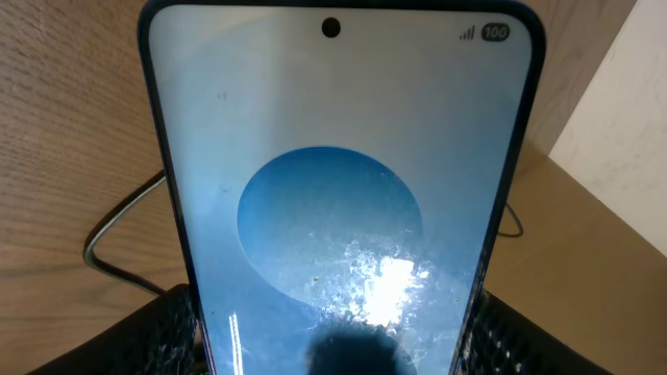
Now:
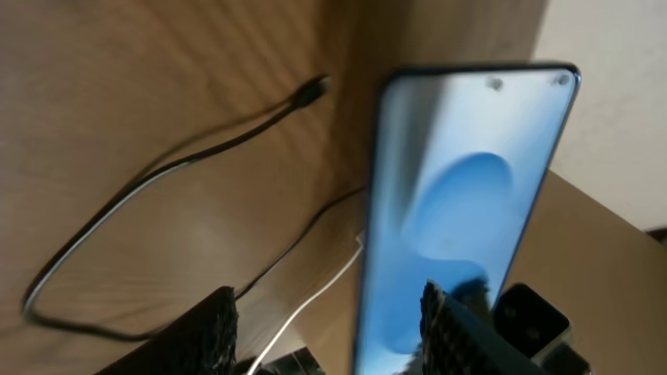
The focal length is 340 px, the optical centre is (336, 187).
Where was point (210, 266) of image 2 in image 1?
hidden
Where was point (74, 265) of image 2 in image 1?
[135, 214]
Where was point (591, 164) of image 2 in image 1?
[638, 190]
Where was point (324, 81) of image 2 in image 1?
hidden
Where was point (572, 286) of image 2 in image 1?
[595, 313]
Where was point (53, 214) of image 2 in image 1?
[129, 160]
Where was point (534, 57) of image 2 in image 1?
[599, 70]
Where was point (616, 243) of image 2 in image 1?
[650, 276]
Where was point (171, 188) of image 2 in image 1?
hidden
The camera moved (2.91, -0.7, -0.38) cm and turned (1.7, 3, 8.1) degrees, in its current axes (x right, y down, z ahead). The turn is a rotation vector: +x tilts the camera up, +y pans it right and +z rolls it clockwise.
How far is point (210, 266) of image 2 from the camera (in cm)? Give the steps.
Same point in image 1: hidden, so can't triangulate
Estimated depth ≈ 31.3 cm
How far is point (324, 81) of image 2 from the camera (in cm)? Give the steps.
Same point in image 1: hidden, so can't triangulate
Estimated depth ≈ 24.7 cm
